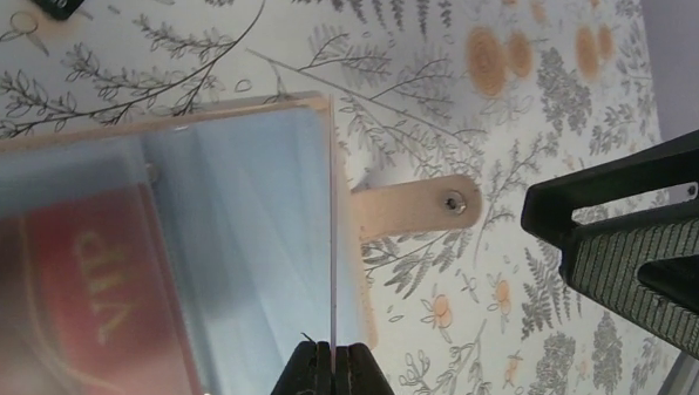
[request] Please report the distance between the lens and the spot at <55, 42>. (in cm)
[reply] I'd say 13.5 cm.
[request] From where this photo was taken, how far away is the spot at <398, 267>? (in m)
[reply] It's 0.231 m away.
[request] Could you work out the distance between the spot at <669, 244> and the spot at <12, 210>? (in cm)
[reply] The distance is about 15.3 cm.
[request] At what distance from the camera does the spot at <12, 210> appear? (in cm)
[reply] Roughly 11.6 cm from the viewpoint.
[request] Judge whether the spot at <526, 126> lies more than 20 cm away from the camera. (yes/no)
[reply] Yes
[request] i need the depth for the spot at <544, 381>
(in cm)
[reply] Roughly 32.3 cm from the viewpoint.
